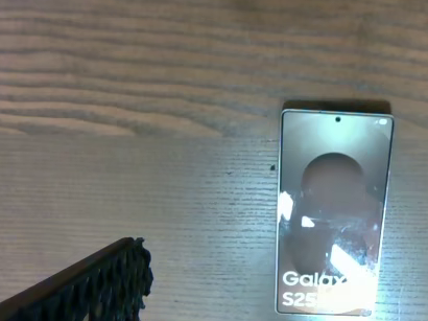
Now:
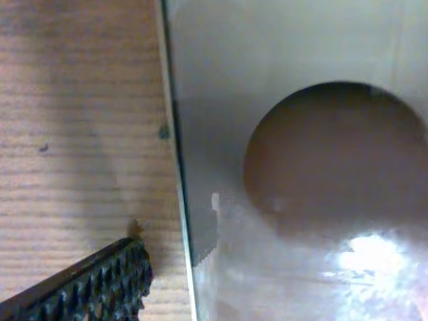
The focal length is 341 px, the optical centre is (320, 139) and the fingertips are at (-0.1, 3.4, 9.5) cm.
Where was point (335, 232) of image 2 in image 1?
[331, 204]
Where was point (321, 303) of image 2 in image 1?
[326, 233]
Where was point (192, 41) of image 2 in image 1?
[288, 139]
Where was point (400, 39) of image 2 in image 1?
[351, 141]
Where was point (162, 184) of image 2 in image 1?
[270, 187]
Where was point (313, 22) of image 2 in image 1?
[325, 135]
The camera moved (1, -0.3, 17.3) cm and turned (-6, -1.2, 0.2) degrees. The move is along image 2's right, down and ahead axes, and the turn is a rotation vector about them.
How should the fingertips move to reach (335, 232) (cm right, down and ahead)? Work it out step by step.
Match in image 1: (331, 204)
Lens distortion: small
With the camera's turn undone = (331, 204) rotated by (6, 1.2, -0.2) degrees = (338, 168)
Disparity in y = 168 − 232 = -64 px
Pixels from centre = 168 − 139 = 29 px
Depth = (focal length × move down − pixels from centre × move ahead) ÷ disparity = (341 × (-0.3) − 29 × 17.3) ÷ (-64) = (-102.3 − 501.7) ÷ (-64) = -604 ÷ (-64) = 9.4 cm
Right of the camera = (x − centre x) × depth ÷ focal length = (335 − 320) × 9.4 ÷ 341 = 0.4 cm
Down from the camera = (y − centre y) × depth ÷ focal length = (232 − 139) × 9.4 ÷ 341 = 2.6 cm
From the fingertips = (right, down, depth) − fingertips = (0.4, 2.6, 9.4) − (-0.1, 3.4, 9.5) = (0.5, -0.8, -0.1) cm
Between the fingers? yes
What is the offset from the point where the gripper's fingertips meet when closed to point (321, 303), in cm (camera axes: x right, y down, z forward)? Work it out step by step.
Match in image 1: (326, 233)
Lens distortion: small
With the camera's turn undone = (326, 233) rotated by (6, 1.2, -0.2) degrees = (333, 196)
Disparity in y = 196 − 303 = -107 px
Pixels from centre = 196 − 139 = 57 px
Depth = (focal length × move down − pixels from centre × move ahead) ÷ disparity = (341 × (-0.3) − 57 × 17.3) ÷ (-107) = (-102.3 − 986.1) ÷ (-107) = -1088.4 ÷ (-107) = 10.2 cm
Right of the camera = (x − centre x) × depth ÷ focal length = (321 − 320) × 10.2 ÷ 341 = 0.0 cm
Down from the camera = (y − centre y) × depth ÷ focal length = (303 − 139) × 10.2 ÷ 341 = 4.9 cm
From the fingertips = (right, down, depth) − fingertips = (0.0, 4.9, 10.2) − (-0.1, 3.4, 9.5) = (0.1, 1.5, 0.7) cm
Between the fingers? maybe
